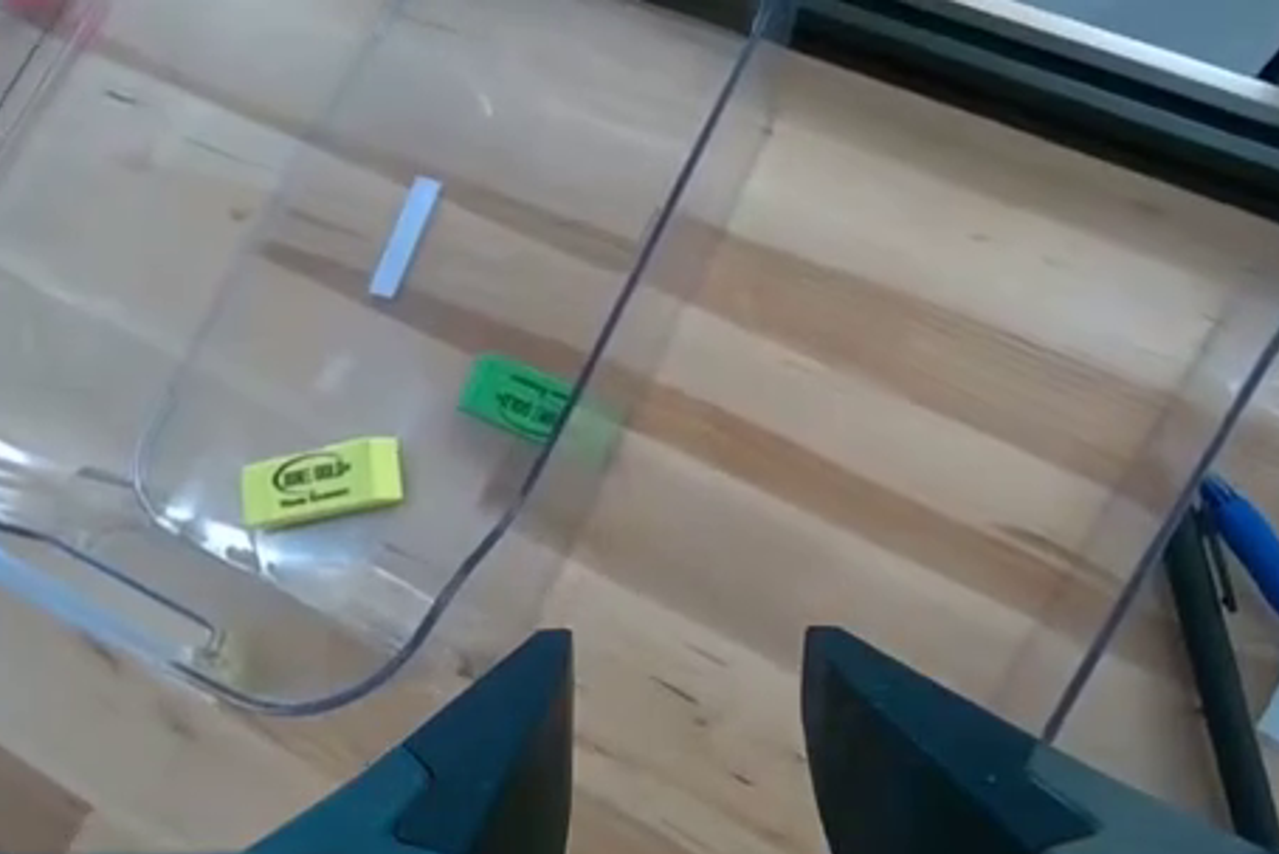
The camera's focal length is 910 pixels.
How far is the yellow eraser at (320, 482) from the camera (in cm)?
29.0
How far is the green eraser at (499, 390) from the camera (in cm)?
29.7
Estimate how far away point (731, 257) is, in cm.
29.2
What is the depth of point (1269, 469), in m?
0.258
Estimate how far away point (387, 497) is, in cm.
28.1
